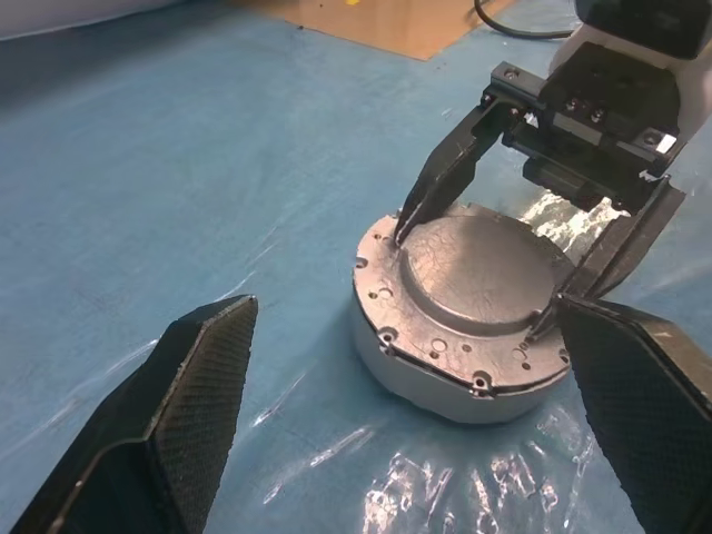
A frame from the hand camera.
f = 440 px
**Question:** How far away does the housing seen at (473, 306) sit from the point where this was shot? Reply in plain English.
**Answer:** Roughly 15.6 cm from the viewpoint.

**Question:** what depth is the spot at pixel (501, 266) at
Reply in plain English.
**Answer:** I'd estimate 16.8 cm.

**Question:** Which is nearer to the camera, would you say: the spot at pixel (312, 209) or the spot at pixel (491, 335)? Reply in plain English.
**Answer:** Pretty sure it's the spot at pixel (491, 335).

**Question:** how much farther is the spot at pixel (587, 362) compared to the spot at pixel (184, 398)
Reply in plain English.
**Answer:** About 2.2 cm further away.

**Question:** is the spot at pixel (221, 336) further away than 3.5 cm from cam
**Answer:** yes

**Question:** how far the housing seen at (473, 306) from the spot at pixel (587, 362)
Reply in plain English.
**Answer:** ~6.7 cm

**Question:** how far away is the spot at pixel (661, 338) from the camera in this shot
Reply in plain English.
**Answer:** 7.2 cm, roughly.

